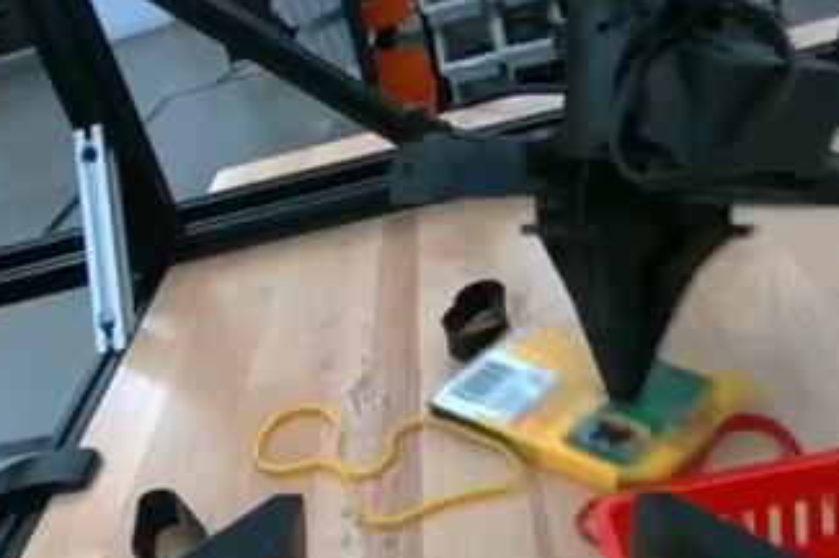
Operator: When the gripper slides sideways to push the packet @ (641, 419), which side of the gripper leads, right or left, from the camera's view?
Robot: right
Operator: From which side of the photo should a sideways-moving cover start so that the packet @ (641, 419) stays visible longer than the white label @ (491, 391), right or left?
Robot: left
